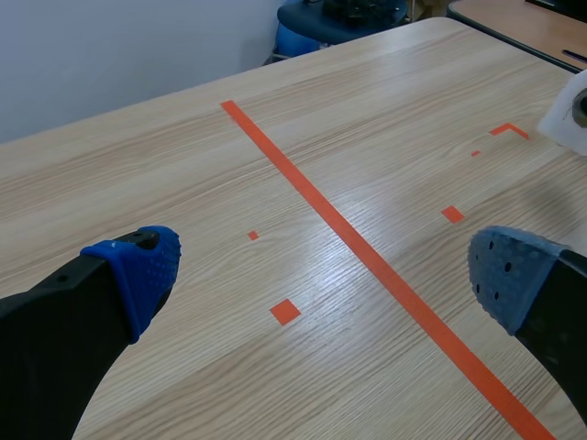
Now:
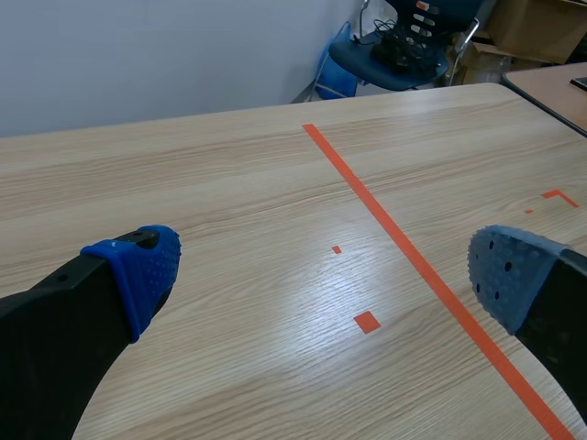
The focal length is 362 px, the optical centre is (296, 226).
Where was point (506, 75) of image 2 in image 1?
[452, 6]
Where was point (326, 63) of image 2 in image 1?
[279, 30]
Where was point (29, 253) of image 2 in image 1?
out of view
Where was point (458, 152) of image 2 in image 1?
[395, 102]
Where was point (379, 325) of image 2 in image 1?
[300, 312]
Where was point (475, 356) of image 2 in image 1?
[409, 328]
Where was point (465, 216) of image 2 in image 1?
[401, 172]
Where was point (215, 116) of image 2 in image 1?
[124, 111]
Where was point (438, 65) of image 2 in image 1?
[396, 9]
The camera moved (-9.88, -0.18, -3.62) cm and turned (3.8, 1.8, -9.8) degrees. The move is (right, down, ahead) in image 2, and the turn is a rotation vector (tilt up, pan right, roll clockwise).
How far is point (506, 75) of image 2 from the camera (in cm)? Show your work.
In image 1: (452, 6)
Lens distortion: small
Corrected for the turn = (452, 6) rotated by (-3.8, -1.8, 9.8) degrees = (465, 67)
Shift in x = 465 - 506 = -41 px
Pixels from centre = 465 - 296 = 169 px
Depth = (focal length * move right - pixels from centre * move ahead) / shift = (362 * (-9.88) - 169 * (-3.62)) / (-41) = (-3576.56 - (-611.78)) / (-41) = -2964.78 / (-41) = 72.3 cm
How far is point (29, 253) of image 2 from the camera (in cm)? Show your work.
In image 1: out of view, so can't triangulate
Depth by eye: about 33.4 cm
